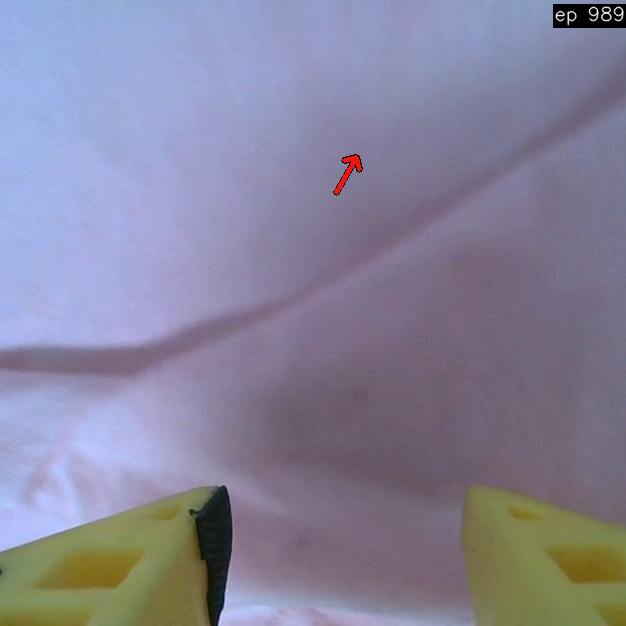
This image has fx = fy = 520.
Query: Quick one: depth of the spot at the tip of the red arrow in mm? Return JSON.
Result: {"value_mm": 112}
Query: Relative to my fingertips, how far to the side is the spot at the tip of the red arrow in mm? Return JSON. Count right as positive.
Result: {"right_mm": 3}
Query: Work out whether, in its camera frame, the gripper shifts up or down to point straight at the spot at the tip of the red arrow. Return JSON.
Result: {"value": "up"}
